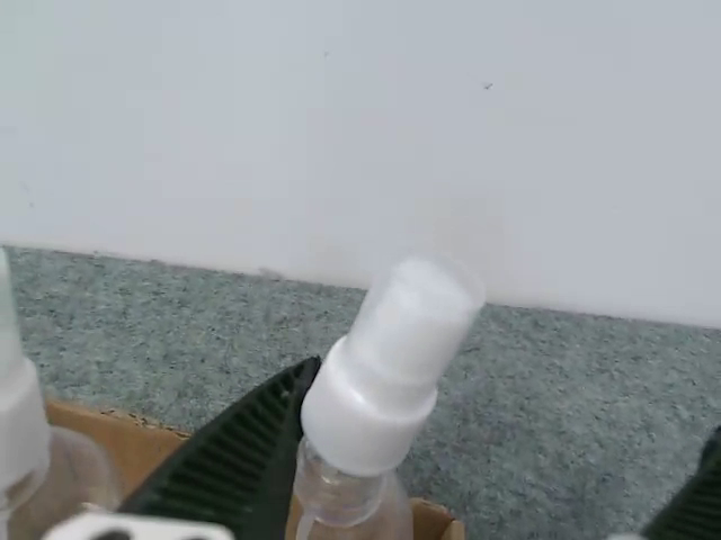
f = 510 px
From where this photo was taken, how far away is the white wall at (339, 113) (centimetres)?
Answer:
It's roughly 25.6 cm from the lens.
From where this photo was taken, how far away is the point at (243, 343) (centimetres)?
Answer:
It's roughly 27.3 cm from the lens.
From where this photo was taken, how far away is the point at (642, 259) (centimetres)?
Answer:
It's roughly 30.2 cm from the lens.
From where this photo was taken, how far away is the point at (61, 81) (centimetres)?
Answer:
It's roughly 25.4 cm from the lens.
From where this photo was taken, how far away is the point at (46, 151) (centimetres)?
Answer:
It's roughly 27.7 cm from the lens.
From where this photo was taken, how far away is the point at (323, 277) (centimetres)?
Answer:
It's roughly 31.9 cm from the lens.
